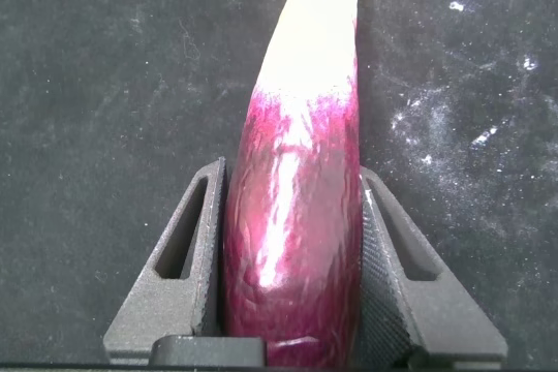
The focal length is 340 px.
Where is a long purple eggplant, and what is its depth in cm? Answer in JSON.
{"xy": [293, 205], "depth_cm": 9.4}
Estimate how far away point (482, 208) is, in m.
0.127
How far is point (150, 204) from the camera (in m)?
0.132
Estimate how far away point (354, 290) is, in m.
0.098
